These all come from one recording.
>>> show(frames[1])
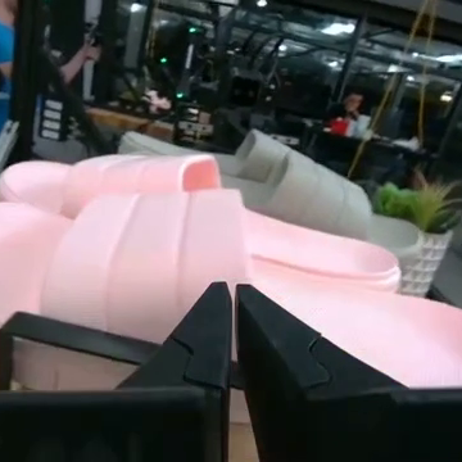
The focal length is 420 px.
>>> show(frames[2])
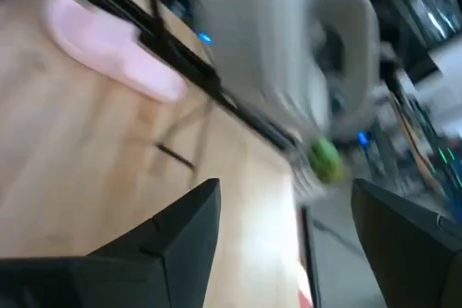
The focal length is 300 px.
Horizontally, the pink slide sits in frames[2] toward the left.
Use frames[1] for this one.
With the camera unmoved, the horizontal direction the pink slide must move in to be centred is left.
